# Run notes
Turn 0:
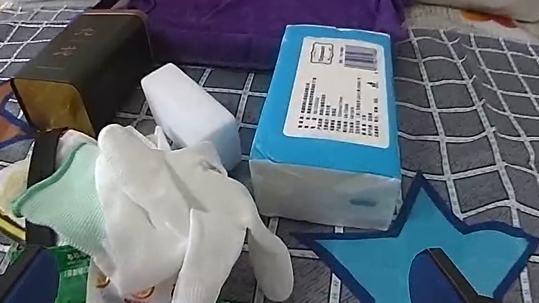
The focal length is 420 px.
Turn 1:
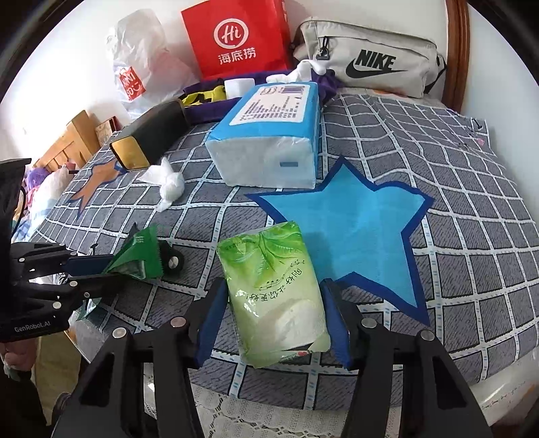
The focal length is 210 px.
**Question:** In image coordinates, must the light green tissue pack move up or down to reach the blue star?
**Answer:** Up

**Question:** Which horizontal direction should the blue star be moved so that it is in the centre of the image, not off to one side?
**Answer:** Left

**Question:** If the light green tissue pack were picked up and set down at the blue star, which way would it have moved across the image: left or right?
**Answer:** Right

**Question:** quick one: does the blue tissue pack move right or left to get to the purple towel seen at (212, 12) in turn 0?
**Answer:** Left

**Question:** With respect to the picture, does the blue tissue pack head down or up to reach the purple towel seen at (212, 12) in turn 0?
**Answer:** Up

